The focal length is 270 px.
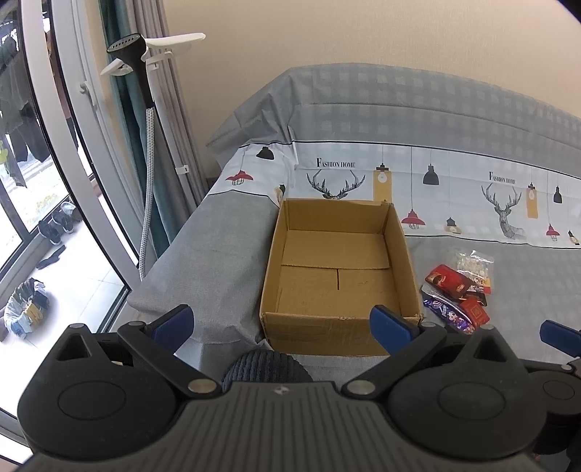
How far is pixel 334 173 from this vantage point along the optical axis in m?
0.856

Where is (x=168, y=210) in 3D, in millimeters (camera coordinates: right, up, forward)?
(-480, 134, 1044)

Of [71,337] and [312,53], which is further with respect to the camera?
[312,53]

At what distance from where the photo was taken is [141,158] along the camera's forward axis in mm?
901

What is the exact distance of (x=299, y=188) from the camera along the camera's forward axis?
0.878 meters

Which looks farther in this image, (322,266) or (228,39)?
(228,39)

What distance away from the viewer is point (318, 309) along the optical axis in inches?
22.36

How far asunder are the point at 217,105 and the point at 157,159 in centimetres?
35.7

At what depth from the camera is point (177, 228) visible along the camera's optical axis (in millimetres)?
1097

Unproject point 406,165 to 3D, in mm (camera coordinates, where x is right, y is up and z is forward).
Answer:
(400, 253, 794)

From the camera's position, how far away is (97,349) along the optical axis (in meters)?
0.066

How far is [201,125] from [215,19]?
1.622 feet

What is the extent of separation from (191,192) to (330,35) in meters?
0.817

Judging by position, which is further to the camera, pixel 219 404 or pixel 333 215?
pixel 333 215

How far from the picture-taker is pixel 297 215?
71.8 cm

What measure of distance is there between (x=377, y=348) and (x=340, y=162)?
0.597 metres

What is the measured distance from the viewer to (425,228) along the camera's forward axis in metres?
0.755
